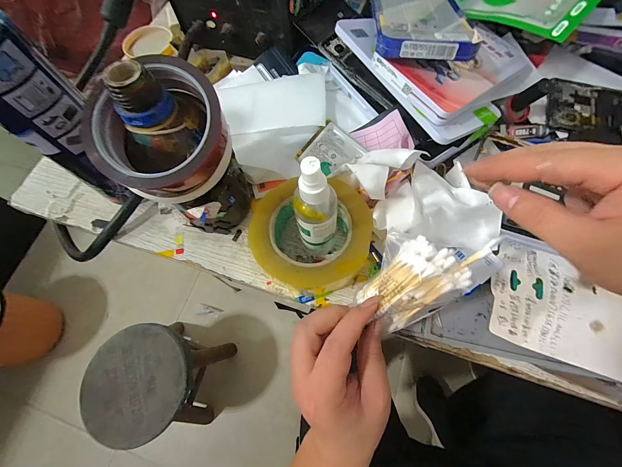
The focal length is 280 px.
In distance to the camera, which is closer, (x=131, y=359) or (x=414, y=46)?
(x=414, y=46)

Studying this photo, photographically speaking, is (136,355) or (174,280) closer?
(136,355)

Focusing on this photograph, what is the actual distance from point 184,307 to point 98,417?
0.420 m

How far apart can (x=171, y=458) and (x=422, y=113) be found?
45.35 inches

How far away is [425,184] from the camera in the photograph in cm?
29.3

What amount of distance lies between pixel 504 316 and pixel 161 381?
749 mm

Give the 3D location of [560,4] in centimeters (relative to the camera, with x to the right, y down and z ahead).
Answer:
(25.6, -23.5, 29.1)

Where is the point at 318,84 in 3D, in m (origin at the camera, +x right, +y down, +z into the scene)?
(0.010, -0.185, 0.352)

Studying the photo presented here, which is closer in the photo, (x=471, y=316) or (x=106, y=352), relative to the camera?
(x=471, y=316)

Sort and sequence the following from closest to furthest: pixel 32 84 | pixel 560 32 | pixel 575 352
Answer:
pixel 32 84 < pixel 575 352 < pixel 560 32

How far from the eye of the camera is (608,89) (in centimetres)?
34.2

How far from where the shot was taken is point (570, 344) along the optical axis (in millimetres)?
259

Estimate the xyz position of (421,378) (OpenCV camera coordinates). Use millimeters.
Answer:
(355, 466, 913)

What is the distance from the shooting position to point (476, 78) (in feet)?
0.969

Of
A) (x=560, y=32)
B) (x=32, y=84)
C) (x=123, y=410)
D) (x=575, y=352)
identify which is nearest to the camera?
(x=32, y=84)

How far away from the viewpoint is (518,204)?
0.612ft

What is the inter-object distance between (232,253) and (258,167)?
4.19 inches

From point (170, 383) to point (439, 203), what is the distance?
29.02 inches

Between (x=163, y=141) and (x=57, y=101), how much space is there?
4.40 inches

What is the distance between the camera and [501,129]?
0.344 m

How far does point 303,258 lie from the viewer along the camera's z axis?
1.056 ft

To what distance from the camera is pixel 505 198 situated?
0.194 meters

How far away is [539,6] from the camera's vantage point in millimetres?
299
